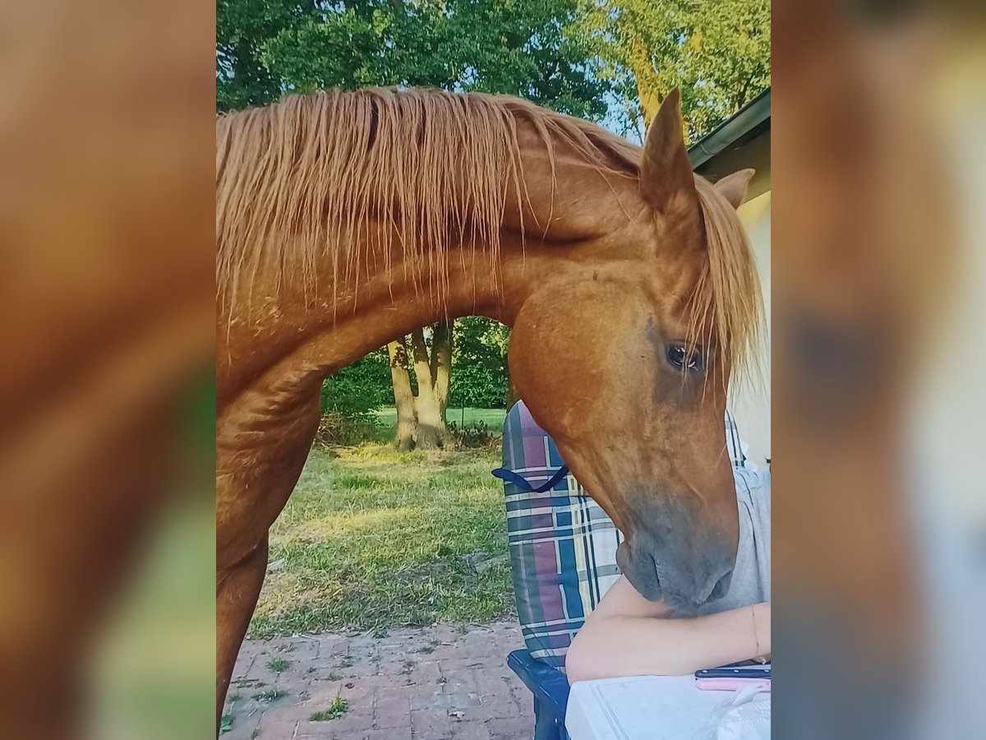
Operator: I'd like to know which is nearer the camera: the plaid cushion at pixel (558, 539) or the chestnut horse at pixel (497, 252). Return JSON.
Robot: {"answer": "chestnut horse"}
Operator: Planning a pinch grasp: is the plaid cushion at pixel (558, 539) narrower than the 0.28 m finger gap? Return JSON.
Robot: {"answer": false}
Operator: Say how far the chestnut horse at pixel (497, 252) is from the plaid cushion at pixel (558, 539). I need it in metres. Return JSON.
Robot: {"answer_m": 0.510}
